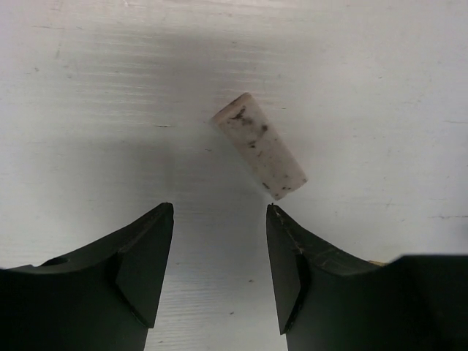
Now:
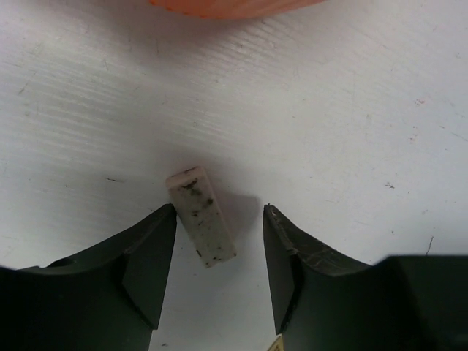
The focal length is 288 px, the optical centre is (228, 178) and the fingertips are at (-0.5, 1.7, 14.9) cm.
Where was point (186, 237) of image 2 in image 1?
[249, 171]
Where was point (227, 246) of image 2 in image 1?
[294, 173]
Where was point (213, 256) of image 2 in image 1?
[281, 186]
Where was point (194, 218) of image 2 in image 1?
[251, 149]
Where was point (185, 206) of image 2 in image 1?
[239, 139]
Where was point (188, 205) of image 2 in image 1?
[242, 137]
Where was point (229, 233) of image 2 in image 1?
[294, 158]
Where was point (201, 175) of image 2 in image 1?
[249, 101]
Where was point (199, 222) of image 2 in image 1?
[258, 153]
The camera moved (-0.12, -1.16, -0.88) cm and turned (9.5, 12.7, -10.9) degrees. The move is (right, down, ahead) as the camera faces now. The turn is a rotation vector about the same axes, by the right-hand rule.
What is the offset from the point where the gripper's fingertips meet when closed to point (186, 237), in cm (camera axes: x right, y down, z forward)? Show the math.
Match in image 1: (249, 171)
Lens distortion: small
Corrected for the turn = (249, 171) rotated by (-9.5, -12.7, 10.9) degrees = (181, 217)
Parallax in y = 217 − 237 = -20 px
Pixels from centre = 217 − 178 = 39 px
Depth = (focal length × move down − pixels from centre × move ahead) / parallax = (288 × (-1.16) − 39 × (-0.88)) / (-20) = (-334.08 − (-34.32)) / (-20) = -299.76 / (-20) = 15.0 cm
Right of the camera = (x − centre x) × depth / focal length = (186 − 228) × 15.0 / 288 = -2.2 cm
Down from the camera = (y − centre y) × depth / focal length = (237 − 178) × 15.0 / 288 = 3.1 cm
From the fingertips = (right, down, depth) − fingertips = (-2.2, 3.1, 15.0) − (-0.5, 1.7, 14.9) = (-1.7, 1.4, 0.1) cm
Between the fingers? yes
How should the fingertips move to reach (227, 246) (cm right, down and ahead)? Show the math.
Match in image 1: (294, 173)
Lens distortion: small
Corrected for the turn = (294, 173) rotated by (-9.5, -12.7, 10.9) degrees = (225, 227)
Parallax in y = 227 − 246 = -19 px
Pixels from centre = 227 − 178 = 49 px
Depth = (focal length × move down − pixels from centre × move ahead) / parallax = (288 × (-1.16) − 49 × (-0.88)) / (-19) = (-334.08 − (-43.12)) / (-19) = -290.96 / (-19) = 15.3 cm
Right of the camera = (x − centre x) × depth / focal length = (227 − 228) × 15.3 / 288 = -0.1 cm
Down from the camera = (y − centre y) × depth / focal length = (246 − 178) × 15.3 / 288 = 3.6 cm
From the fingertips = (right, down, depth) − fingertips = (-0.1, 3.6, 15.3) − (-0.5, 1.7, 14.9) = (0.4, 1.9, 0.4) cm
Between the fingers? maybe
